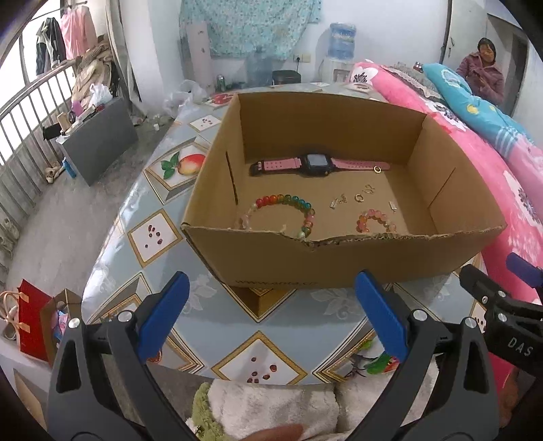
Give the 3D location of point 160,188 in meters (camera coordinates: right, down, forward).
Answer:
(-0.181, -0.044, 0.299)

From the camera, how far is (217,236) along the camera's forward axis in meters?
0.122

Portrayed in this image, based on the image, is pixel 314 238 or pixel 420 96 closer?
pixel 314 238

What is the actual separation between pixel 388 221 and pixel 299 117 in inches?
7.54

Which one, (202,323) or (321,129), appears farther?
(321,129)

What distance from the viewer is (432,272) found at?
18.5cm

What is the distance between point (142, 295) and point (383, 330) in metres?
0.243

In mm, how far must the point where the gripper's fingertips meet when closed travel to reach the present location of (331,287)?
98

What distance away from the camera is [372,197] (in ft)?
0.922

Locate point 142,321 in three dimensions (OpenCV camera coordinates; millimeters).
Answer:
(-51, 41, 62)

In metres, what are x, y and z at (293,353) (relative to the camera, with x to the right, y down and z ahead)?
(0.019, 0.132, 0.167)

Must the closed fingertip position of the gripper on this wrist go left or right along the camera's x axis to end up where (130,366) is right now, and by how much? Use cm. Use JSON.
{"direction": "left", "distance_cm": 4.3}

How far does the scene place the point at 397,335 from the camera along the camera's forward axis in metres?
0.060

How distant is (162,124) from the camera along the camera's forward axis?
143.6cm

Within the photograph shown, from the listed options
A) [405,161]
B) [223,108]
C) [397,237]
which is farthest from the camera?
[223,108]

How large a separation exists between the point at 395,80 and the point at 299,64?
1564 millimetres

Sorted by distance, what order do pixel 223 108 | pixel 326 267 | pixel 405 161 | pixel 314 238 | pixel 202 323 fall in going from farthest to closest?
pixel 223 108 → pixel 405 161 → pixel 314 238 → pixel 202 323 → pixel 326 267

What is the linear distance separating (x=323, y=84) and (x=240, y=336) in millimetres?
727

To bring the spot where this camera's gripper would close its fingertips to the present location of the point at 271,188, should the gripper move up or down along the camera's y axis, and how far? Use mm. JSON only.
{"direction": "up", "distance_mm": 73}

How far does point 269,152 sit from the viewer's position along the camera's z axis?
0.325m

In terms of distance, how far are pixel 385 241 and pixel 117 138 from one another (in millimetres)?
1678

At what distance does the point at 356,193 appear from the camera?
0.285m

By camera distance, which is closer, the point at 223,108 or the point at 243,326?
the point at 243,326

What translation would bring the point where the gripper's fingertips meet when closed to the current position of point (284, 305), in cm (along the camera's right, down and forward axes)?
(1.2, 5.6, 6.7)

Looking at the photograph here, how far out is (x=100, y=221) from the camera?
87.0 centimetres

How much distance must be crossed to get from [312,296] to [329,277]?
4.2 cm

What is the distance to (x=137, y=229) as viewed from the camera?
0.253 m
